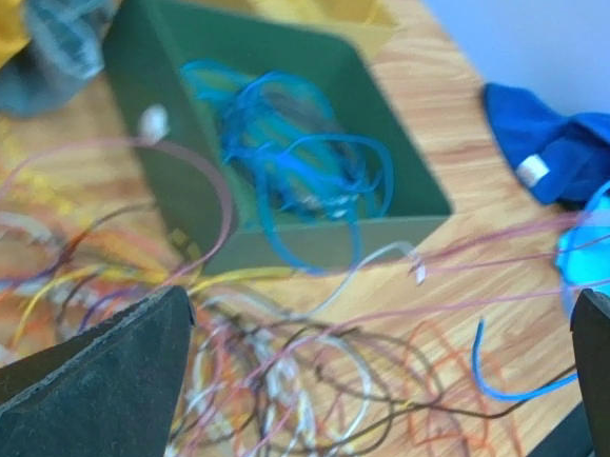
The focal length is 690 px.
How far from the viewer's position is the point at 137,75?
430 mm

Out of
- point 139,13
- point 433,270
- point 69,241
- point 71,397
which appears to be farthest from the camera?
point 433,270

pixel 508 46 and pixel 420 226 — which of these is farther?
pixel 508 46

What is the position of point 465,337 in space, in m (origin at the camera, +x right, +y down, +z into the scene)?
(0.122, 0.083, 0.508)

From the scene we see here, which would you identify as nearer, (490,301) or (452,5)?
(490,301)

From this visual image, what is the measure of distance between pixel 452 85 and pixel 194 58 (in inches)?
14.22

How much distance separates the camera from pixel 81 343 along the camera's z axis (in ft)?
0.373

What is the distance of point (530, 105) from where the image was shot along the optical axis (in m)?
0.773

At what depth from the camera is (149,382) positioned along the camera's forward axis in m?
0.128

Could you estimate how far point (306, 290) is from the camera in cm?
44.7

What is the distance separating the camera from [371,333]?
45.5 cm

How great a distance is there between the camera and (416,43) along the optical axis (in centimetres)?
78.2

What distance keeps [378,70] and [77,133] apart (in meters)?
0.356

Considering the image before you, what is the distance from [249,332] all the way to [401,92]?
1.225 ft

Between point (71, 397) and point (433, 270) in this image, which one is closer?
point (71, 397)

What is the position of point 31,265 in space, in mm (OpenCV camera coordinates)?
(-134, 18, 355)

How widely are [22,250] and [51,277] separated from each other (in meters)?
0.041

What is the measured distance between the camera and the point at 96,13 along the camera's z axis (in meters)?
0.447

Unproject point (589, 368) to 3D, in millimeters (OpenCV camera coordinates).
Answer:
(58, 28, 133)

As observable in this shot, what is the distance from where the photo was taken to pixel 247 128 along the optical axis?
500 mm

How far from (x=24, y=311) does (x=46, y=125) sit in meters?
0.135

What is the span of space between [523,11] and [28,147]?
2.173ft

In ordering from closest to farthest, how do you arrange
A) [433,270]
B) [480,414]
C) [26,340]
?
[26,340]
[480,414]
[433,270]
